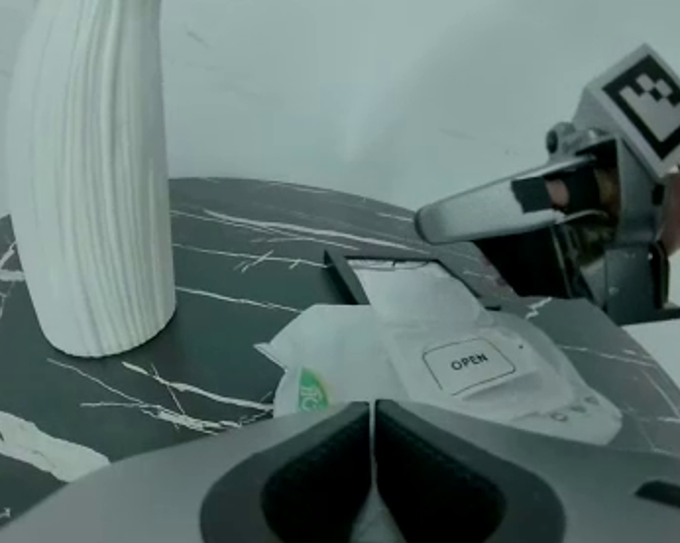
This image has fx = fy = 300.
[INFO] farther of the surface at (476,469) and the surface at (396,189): the surface at (396,189)
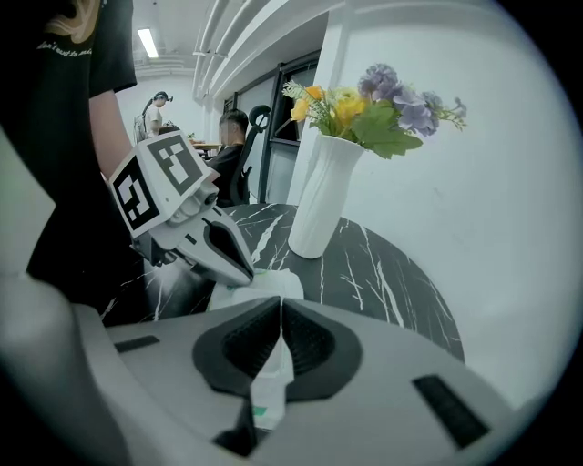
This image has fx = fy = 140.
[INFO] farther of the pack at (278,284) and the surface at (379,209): the surface at (379,209)
